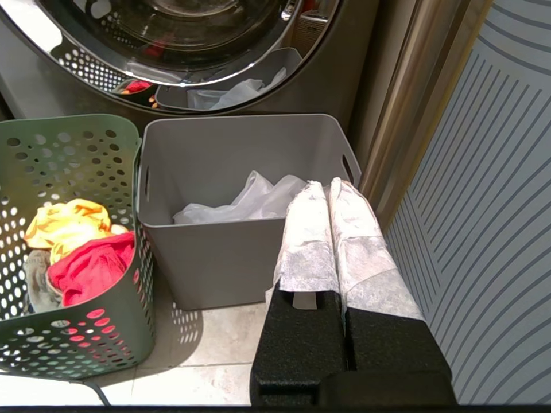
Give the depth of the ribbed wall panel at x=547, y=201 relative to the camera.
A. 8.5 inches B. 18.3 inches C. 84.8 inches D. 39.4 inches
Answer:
A.
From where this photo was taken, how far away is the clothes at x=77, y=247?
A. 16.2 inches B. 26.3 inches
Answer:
B.
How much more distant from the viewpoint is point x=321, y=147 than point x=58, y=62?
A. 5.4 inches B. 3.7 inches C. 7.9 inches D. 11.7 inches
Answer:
A.
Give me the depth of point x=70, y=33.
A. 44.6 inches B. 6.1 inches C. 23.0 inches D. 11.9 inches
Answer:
C.
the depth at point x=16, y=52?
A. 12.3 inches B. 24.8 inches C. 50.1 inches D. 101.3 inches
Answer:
B.
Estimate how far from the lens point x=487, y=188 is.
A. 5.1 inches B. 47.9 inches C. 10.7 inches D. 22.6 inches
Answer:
C.
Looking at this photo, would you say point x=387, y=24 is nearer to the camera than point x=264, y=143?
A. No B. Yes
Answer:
B.
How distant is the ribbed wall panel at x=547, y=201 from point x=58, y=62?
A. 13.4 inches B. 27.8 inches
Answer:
B.
